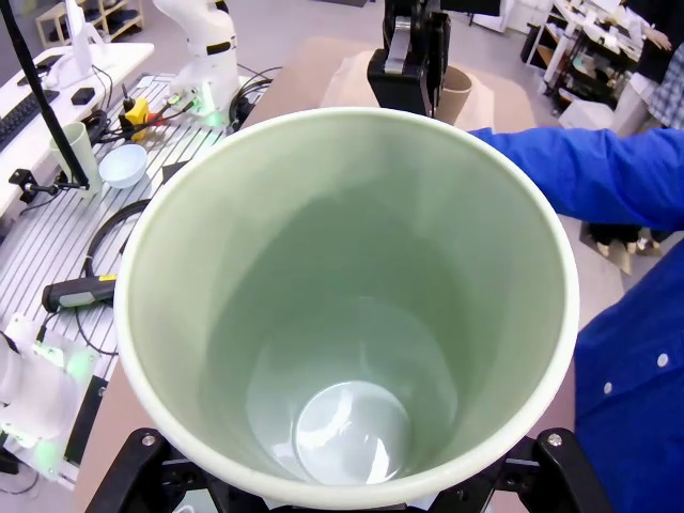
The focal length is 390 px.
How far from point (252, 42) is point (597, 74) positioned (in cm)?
264.9

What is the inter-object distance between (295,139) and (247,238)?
0.035 meters

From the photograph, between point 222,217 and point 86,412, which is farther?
point 86,412

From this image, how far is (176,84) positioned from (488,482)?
101.3 cm

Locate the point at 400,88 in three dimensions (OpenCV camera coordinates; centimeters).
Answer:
(2.8, -9.2, 18.6)

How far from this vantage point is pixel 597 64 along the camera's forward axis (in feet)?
7.429

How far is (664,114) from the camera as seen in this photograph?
3.712 feet

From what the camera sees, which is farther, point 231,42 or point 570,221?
point 570,221

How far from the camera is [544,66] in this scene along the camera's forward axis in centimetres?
292.3

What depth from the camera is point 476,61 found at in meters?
2.810

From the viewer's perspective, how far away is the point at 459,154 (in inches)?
4.13

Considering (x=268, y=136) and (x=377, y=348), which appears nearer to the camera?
(x=268, y=136)

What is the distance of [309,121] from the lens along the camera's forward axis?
0.366 feet

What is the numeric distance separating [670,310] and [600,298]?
1.623 meters

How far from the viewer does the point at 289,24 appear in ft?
9.216

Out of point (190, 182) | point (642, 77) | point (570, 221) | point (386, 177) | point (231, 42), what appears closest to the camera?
point (190, 182)

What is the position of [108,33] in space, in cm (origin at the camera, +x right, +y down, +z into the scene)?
(-192.7, -187.4, 230.8)

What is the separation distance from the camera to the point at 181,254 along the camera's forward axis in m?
0.101

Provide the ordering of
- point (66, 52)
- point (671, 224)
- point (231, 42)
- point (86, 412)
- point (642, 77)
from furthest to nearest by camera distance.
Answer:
1. point (642, 77)
2. point (66, 52)
3. point (231, 42)
4. point (86, 412)
5. point (671, 224)

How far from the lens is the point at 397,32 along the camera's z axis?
7.01 inches

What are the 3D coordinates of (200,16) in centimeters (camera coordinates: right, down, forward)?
(-30.9, -52.5, 65.9)

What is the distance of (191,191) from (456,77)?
0.583 meters

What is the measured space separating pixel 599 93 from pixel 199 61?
2.834 m
